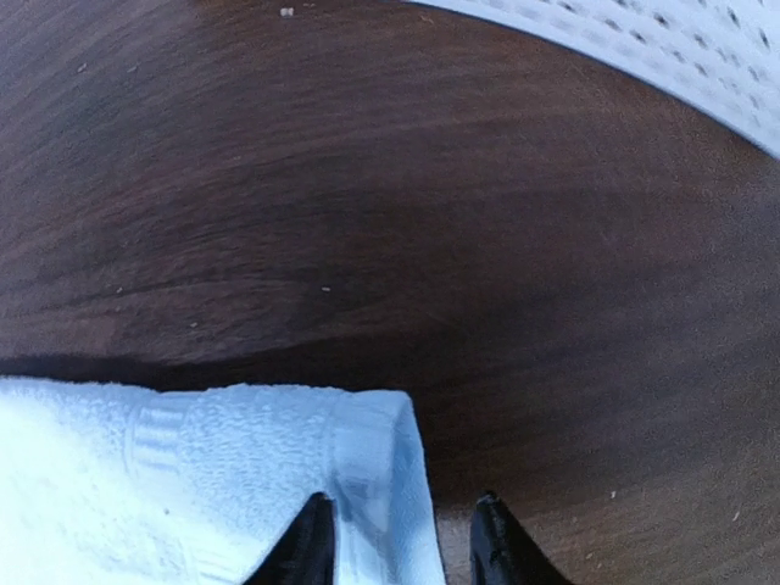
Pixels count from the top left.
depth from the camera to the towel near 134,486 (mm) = 107
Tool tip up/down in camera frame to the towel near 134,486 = down
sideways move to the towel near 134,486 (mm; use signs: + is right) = -88
